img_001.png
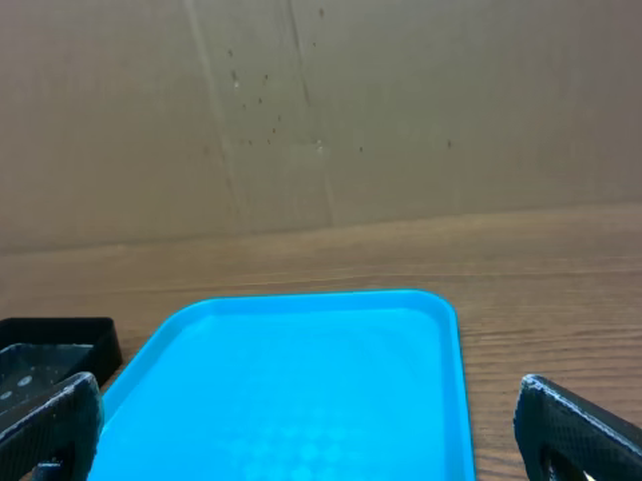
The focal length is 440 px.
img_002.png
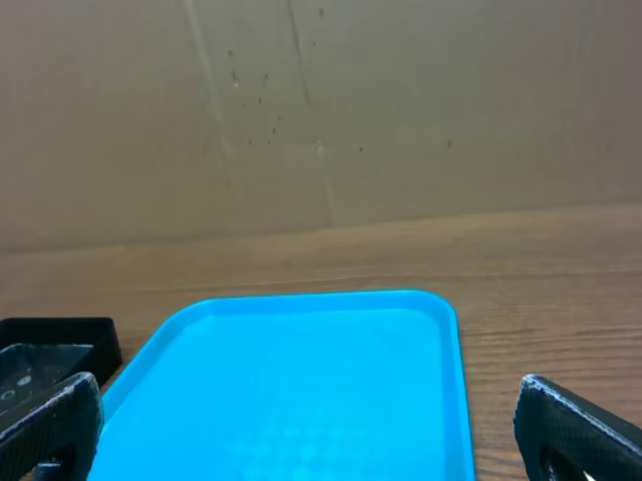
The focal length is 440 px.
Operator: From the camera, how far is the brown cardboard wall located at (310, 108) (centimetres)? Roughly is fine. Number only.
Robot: 58
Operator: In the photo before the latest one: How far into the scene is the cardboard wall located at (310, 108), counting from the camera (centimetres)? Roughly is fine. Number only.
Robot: 58
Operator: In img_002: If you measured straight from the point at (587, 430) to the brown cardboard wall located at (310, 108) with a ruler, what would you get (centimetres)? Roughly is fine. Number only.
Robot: 55
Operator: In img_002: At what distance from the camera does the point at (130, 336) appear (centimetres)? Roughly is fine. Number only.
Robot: 48
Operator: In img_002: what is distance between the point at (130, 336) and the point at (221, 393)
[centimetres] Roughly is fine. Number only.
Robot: 17
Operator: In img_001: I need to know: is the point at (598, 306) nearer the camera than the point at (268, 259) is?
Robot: yes
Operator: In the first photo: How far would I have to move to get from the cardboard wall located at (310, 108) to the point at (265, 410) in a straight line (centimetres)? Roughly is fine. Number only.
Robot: 40
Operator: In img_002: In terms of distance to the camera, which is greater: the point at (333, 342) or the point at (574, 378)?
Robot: point at (333, 342)
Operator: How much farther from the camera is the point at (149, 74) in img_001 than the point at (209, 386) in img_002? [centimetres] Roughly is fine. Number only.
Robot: 24
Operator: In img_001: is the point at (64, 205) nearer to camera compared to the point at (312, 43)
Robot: no
